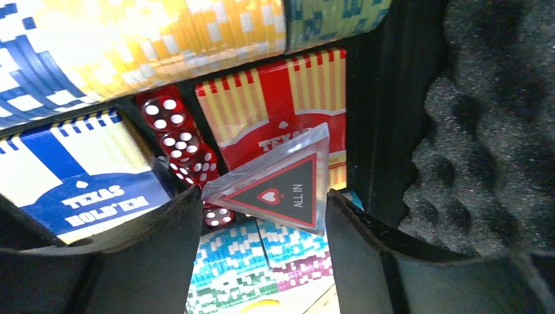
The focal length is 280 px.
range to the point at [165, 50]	9 centimetres
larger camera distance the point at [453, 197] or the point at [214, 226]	the point at [214, 226]
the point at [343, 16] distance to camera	9 centimetres
